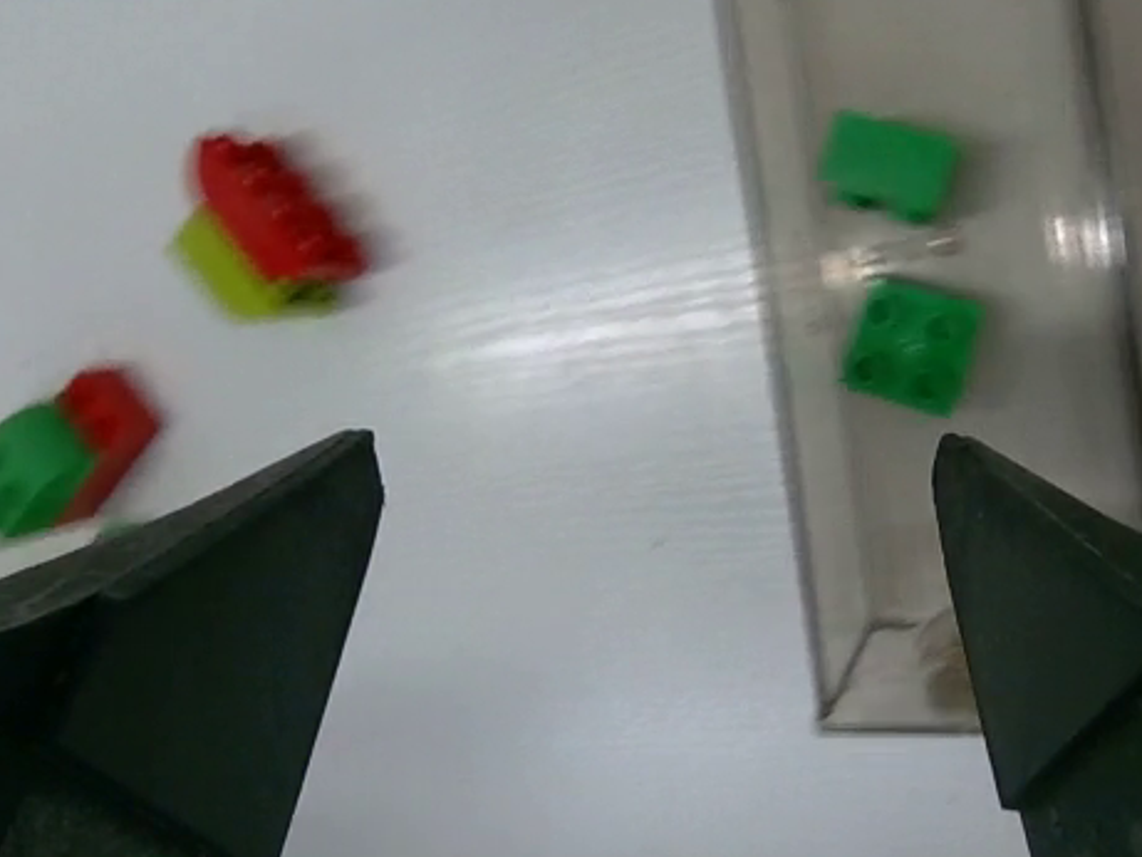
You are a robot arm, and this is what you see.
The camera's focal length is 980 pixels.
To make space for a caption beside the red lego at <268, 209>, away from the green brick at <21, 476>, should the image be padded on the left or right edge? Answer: right
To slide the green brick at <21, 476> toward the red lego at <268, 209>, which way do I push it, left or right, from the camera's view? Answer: right
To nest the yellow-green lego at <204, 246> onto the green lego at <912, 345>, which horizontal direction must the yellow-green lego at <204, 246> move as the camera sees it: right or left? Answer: right
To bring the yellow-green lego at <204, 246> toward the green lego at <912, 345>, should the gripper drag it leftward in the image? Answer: no
